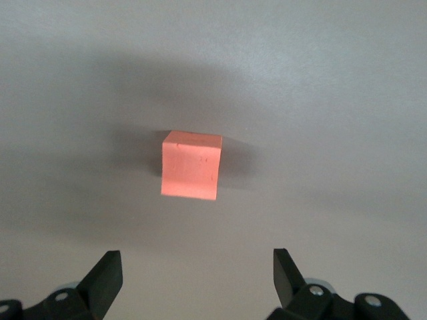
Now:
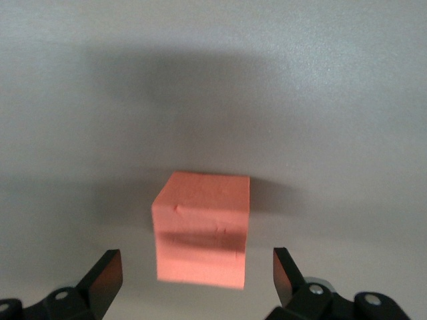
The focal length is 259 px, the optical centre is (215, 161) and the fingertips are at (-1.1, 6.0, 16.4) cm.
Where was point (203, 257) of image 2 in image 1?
[191, 178]
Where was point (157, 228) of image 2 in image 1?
[164, 157]
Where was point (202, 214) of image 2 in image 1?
[193, 149]
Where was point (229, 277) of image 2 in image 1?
[206, 192]
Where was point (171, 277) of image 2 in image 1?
[169, 193]
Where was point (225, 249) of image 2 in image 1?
[205, 173]
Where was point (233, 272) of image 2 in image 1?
[209, 189]
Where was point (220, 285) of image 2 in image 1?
[200, 197]
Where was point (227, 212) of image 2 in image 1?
[208, 148]
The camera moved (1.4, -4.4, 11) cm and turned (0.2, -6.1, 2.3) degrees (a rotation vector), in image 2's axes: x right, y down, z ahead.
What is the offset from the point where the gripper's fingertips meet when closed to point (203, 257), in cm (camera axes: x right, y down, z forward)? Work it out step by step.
In image 1: (191, 178)
Lens distortion: small
Without the rotation = (191, 178) rotated by (-0.2, 6.1, -2.3) degrees = (219, 179)
Shift in y = 179 - 257 = -78 px
Pixels from centre = 179 - 161 = 18 px
Depth = (focal length · move down - pixels from centre · move ahead) / shift = (259 · (-4.4) - 18 · 11) / (-78) = (-1139.6 - 198) / (-78) = -1337.6 / (-78) = 17.1 cm
Right of the camera = (x - centre x) · depth / focal length = (203 - 215) · 17.1 / 259 = -0.8 cm
Down from the camera = (y - centre y) · depth / focal length = (257 - 161) · 17.1 / 259 = 6.3 cm
From the fingertips = (right, down, depth) - fingertips = (-0.8, 6.3, 17.1) - (-1.1, 6.0, 16.4) = (0.3, 0.3, 0.7) cm
Would the fingertips close on that exact spot? maybe
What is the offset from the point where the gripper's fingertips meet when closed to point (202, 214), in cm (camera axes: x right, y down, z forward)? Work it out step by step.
In image 1: (193, 149)
Lens distortion: small
Without the rotation = (193, 149) rotated by (-0.2, 6.1, -2.3) degrees = (220, 150)
Shift in y = 150 - 214 = -64 px
Pixels from centre = 150 - 161 = -11 px
Depth = (focal length · move down - pixels from centre · move ahead) / shift = (259 · (-4.4) - (-11) · 11) / (-64) = (-1139.6 - (-121)) / (-64) = -1018.6 / (-64) = 15.9 cm
Right of the camera = (x - centre x) · depth / focal length = (202 - 215) · 15.9 / 259 = -0.8 cm
Down from the camera = (y - centre y) · depth / focal length = (214 - 161) · 15.9 / 259 = 3.3 cm
From the fingertips = (right, down, depth) - fingertips = (-0.8, 3.3, 15.9) - (-1.1, 6.0, 16.4) = (0.3, -2.7, -0.5) cm
Would the fingertips close on that exact spot? no
